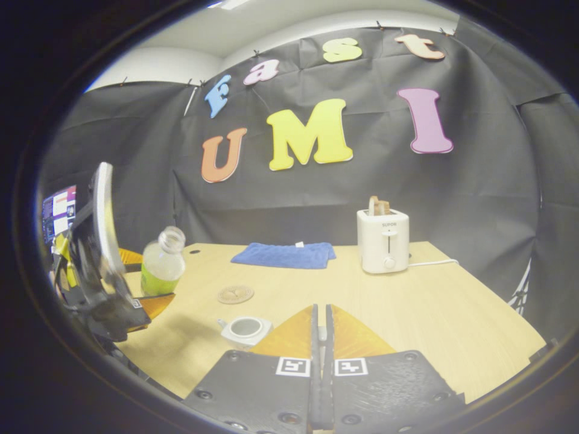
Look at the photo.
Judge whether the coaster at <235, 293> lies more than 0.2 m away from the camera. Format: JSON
{"answer": true}

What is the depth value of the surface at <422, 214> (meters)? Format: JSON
{"answer_m": 0.61}

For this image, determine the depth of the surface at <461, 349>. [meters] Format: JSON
{"answer_m": 0.12}

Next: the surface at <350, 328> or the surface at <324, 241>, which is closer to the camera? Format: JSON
{"answer": "surface at <350, 328>"}

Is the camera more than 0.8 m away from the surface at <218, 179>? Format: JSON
{"answer": true}

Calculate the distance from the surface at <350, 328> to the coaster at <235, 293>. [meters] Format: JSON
{"answer_m": 0.40}

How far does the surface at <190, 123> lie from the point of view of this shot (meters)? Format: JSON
{"answer_m": 1.24}

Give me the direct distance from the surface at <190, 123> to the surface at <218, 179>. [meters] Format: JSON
{"answer_m": 0.75}

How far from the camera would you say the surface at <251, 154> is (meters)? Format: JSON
{"answer_m": 0.93}

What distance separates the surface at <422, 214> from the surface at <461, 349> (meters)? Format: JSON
{"answer_m": 0.59}

